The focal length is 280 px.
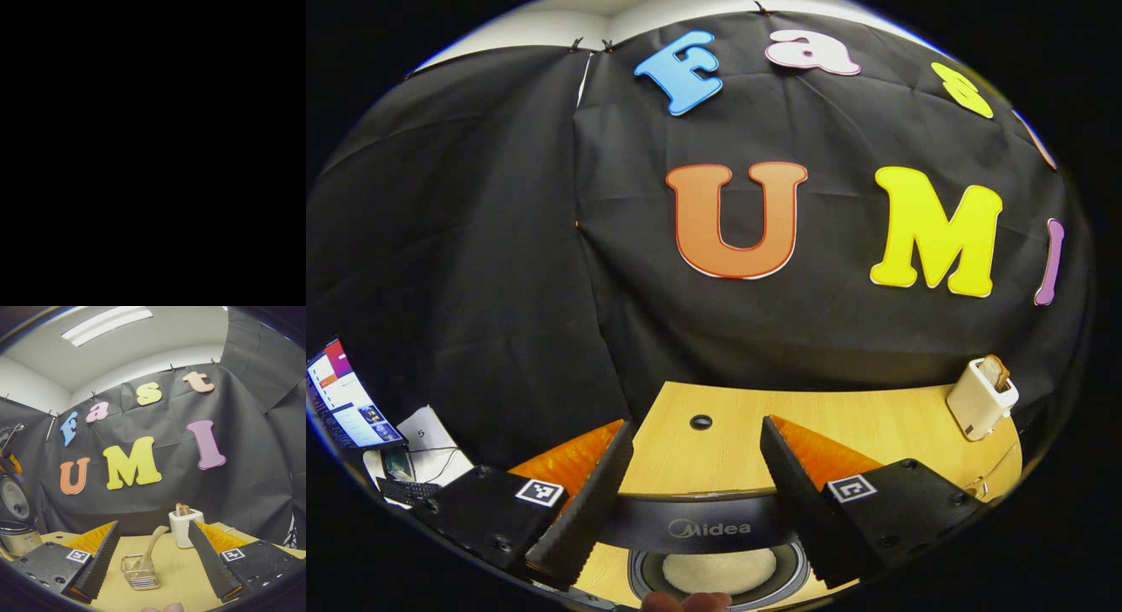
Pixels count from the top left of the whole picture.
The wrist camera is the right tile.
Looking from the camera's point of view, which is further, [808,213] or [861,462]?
[808,213]

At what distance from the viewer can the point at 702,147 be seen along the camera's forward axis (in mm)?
549

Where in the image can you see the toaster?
(981, 397)

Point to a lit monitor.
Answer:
[341,396]

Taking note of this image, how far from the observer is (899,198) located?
409 millimetres

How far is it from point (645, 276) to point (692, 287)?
0.433 ft

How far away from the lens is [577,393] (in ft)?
2.591

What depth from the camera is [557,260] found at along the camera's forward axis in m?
0.668

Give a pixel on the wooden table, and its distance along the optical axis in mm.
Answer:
(881, 425), 501 mm

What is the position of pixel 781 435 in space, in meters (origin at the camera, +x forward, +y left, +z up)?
(0.119, -0.034, -0.074)

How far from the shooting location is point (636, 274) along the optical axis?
0.701m

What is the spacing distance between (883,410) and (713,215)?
2.274 feet

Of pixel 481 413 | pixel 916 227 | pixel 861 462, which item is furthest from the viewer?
pixel 481 413

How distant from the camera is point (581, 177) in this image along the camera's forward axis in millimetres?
645

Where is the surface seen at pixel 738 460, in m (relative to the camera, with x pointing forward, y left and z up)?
(0.482, -0.056, -0.367)

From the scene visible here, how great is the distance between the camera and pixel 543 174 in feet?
1.810

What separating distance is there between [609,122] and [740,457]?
1.035 metres

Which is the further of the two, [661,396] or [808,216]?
[661,396]

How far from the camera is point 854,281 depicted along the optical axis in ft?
1.726

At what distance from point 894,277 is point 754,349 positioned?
1.296 feet
